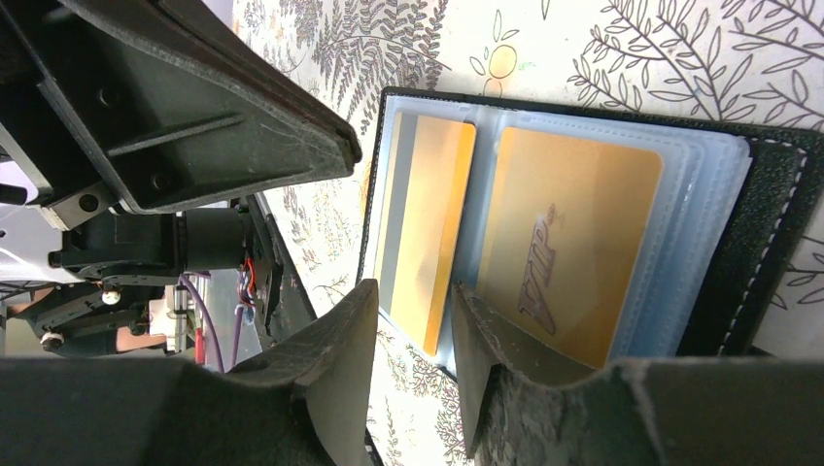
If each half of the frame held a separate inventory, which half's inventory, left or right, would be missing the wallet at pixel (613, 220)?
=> left
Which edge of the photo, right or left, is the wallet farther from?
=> left
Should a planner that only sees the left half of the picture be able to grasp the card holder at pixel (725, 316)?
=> no
